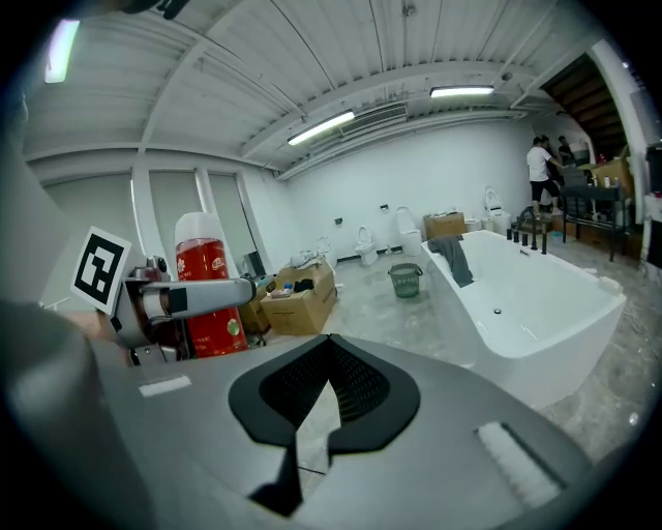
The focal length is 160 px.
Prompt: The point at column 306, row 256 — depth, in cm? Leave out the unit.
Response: 184.6

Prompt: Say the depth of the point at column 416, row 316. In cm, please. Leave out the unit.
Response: 128.6

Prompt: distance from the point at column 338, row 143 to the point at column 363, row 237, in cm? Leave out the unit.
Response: 207.9

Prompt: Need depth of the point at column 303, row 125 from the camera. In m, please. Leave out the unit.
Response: 2.217

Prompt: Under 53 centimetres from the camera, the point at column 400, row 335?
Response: No.

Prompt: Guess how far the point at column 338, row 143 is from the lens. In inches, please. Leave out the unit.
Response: 110.6

